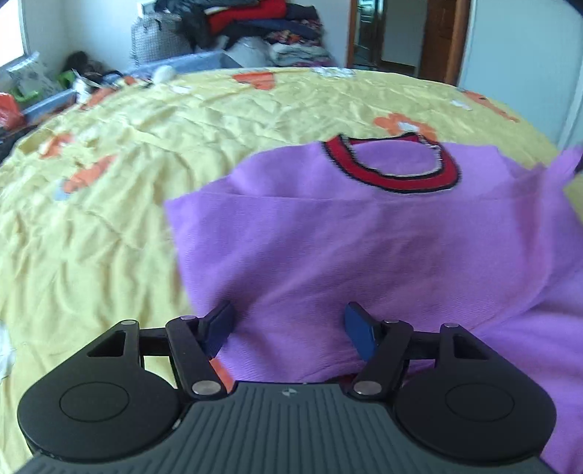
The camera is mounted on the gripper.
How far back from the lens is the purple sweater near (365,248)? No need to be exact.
About 18cm.
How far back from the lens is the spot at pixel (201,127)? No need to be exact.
About 33cm.
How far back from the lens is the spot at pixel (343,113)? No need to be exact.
About 37cm.
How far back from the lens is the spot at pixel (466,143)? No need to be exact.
About 33cm.
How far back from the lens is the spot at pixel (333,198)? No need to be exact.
About 23cm.
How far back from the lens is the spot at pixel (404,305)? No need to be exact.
About 16cm.
